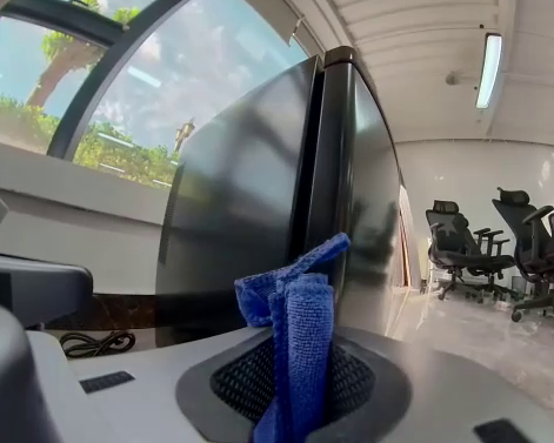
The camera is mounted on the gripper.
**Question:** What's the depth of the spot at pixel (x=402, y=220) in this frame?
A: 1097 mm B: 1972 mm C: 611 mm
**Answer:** B: 1972 mm

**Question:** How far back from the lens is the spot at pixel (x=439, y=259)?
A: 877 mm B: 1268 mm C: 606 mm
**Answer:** B: 1268 mm

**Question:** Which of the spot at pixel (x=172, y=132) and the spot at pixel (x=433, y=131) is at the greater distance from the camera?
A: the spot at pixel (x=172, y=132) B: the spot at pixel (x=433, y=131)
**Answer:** B: the spot at pixel (x=433, y=131)

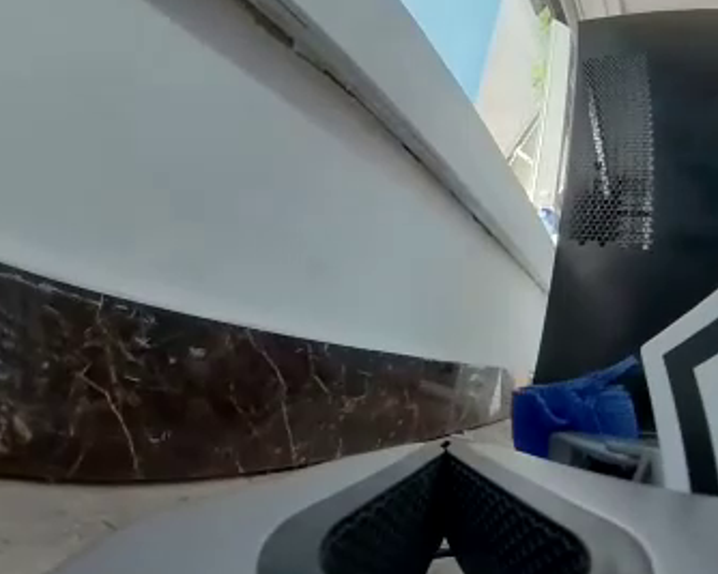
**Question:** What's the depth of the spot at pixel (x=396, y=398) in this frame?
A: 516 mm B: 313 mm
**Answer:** B: 313 mm

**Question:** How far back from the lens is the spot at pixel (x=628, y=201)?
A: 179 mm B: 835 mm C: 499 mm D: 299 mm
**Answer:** A: 179 mm

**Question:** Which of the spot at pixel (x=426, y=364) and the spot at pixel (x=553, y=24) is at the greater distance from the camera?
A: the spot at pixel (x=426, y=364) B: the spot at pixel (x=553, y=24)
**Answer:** B: the spot at pixel (x=553, y=24)

